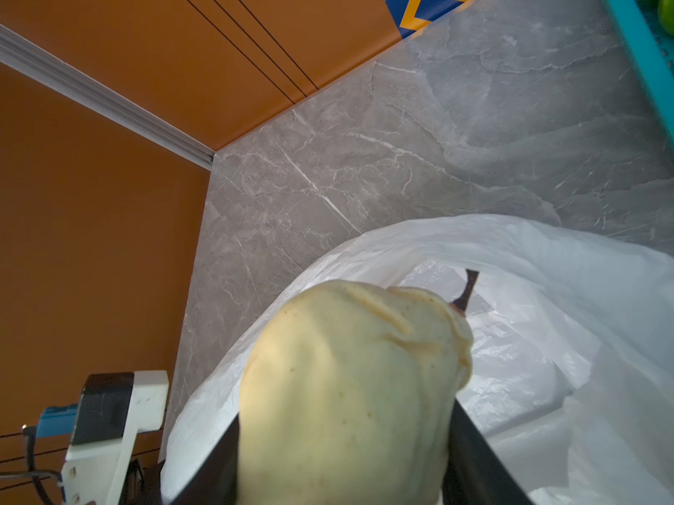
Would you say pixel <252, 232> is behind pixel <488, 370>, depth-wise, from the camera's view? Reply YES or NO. YES
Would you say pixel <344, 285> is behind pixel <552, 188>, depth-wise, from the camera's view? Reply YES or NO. NO
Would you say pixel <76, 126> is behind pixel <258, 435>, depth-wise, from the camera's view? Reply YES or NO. YES
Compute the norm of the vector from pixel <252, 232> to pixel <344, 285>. roughly 552 mm
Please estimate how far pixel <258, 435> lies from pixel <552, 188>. roughly 358 mm
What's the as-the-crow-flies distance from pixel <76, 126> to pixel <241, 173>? roughly 336 mm
